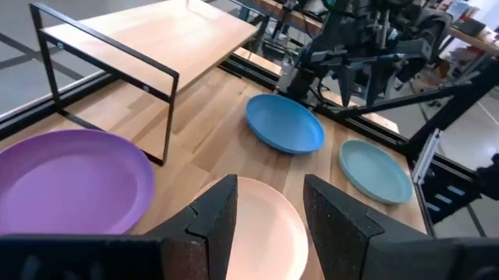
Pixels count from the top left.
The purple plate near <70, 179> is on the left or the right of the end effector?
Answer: left
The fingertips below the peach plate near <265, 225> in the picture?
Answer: no
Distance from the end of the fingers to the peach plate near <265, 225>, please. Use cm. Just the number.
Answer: 31.5
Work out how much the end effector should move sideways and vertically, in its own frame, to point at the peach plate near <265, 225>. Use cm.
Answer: 1.2 to the right, 20.8 down
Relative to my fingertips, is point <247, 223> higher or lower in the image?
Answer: lower
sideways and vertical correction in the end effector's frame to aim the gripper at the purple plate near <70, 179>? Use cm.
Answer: 26.2 to the left, 11.2 down
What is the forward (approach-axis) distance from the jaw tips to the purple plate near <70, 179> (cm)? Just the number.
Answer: 21.2
